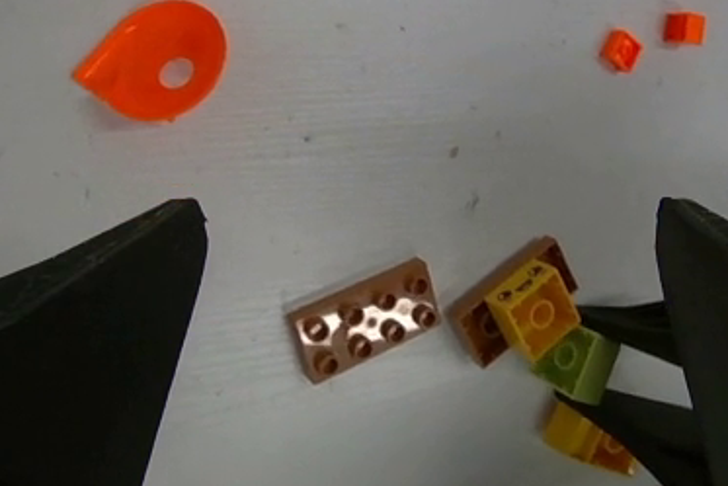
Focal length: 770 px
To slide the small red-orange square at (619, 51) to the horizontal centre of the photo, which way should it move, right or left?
left
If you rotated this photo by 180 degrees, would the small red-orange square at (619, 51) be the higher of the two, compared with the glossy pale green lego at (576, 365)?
no
